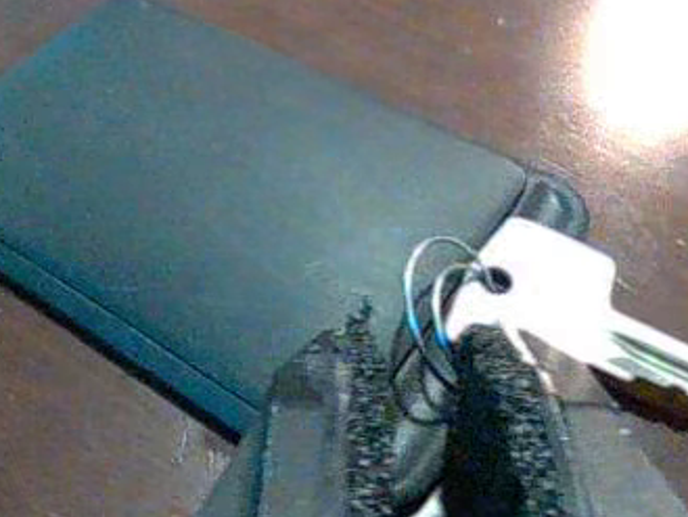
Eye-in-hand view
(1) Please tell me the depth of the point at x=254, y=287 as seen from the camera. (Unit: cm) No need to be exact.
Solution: The z-distance from the camera to the point at x=254, y=287 is 12cm.
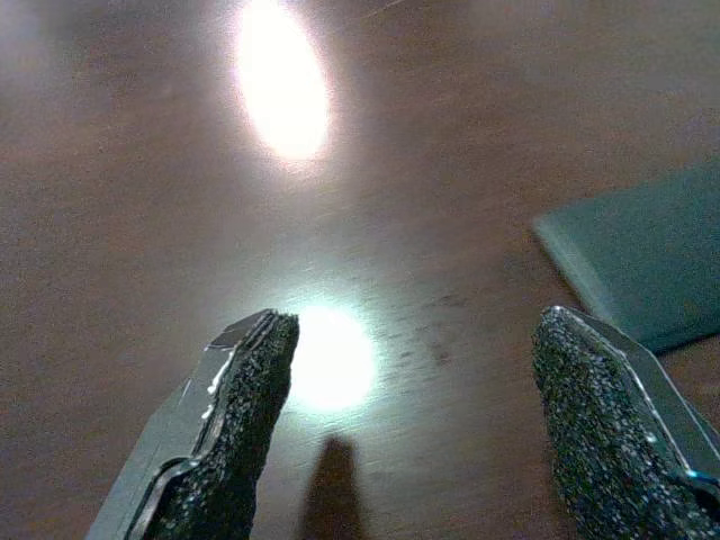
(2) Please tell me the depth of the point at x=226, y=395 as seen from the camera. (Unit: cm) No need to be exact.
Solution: The z-distance from the camera to the point at x=226, y=395 is 8cm.
